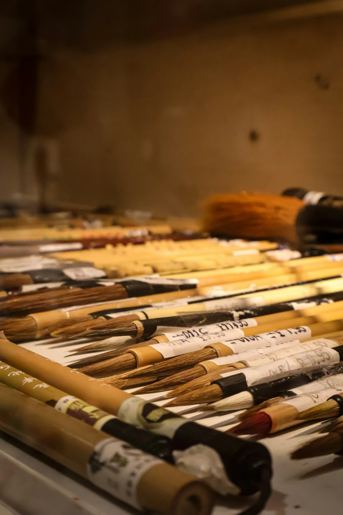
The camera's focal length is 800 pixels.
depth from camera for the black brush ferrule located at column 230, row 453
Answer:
0.365 m
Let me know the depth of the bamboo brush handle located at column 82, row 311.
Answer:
0.562 m
